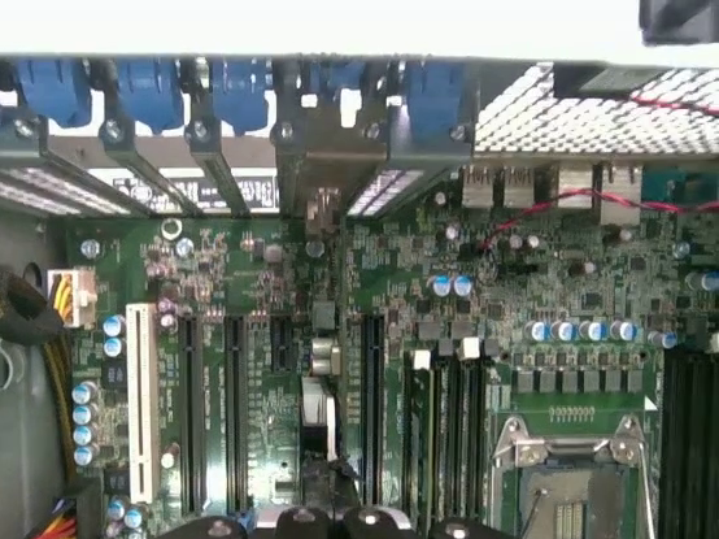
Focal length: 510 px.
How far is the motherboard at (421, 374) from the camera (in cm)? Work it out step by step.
Physical span ≈ 27.5 cm
Edge pixels: (73, 354), (664, 389)
Span in the image = √((664 - 73)² + (389 - 354)²) = 592 px
Depth = focal length × physical span / span in the image = 510 × 27.5 / 592 = 23.7 cm
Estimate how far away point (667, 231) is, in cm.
23.6
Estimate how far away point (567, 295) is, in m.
0.235
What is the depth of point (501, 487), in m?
0.238
